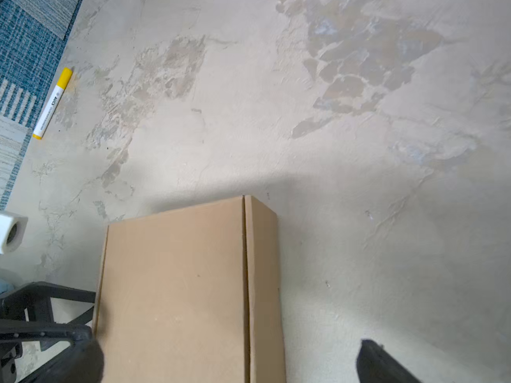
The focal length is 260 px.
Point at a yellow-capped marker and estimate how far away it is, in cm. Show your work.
Position in the image: (51, 102)
Endpoints: (35, 137), (68, 68)
Apparent size = √((68 − 35)² + (137 − 68)²) = 76 px
Actual size ≈ 13.9 cm
Distance from the camera = focal length × actual size / apparent size = 260 × 13.9 / 76 = 47.6 cm
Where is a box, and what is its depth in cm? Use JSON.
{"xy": [189, 317], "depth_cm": 18.0}
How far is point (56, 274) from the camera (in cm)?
37.3
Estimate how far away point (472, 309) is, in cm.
14.6
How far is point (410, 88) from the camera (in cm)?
18.9
